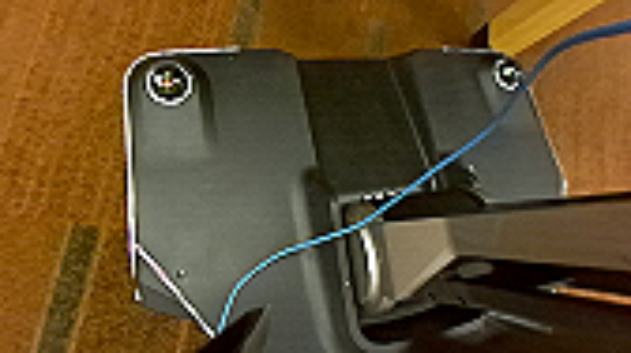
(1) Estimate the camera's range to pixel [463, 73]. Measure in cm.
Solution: approximately 56.2 centimeters
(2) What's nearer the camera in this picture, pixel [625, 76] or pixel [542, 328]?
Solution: pixel [542, 328]
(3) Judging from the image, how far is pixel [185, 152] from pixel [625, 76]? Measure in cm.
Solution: approximately 139.6 centimeters
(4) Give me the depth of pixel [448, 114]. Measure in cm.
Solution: approximately 53.5 centimeters
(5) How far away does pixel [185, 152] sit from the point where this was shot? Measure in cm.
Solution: approximately 40.6 centimeters
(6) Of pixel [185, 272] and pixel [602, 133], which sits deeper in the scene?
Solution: pixel [602, 133]
